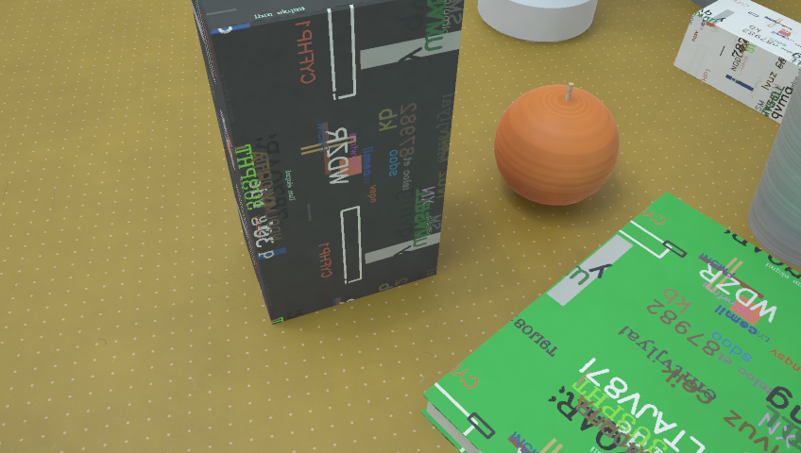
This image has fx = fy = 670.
**Question:** Depth estimate for point <445, 425>, please. Report lengths in millimeters.
**Answer:** 286 millimeters

**Question:** What distance separates point <588, 436> from the camera? Report lengths in millimeters.
**Answer:** 271 millimeters

**Question:** Find the depth of point <579, 49>. Report lengths in millimeters.
**Answer:** 492 millimeters

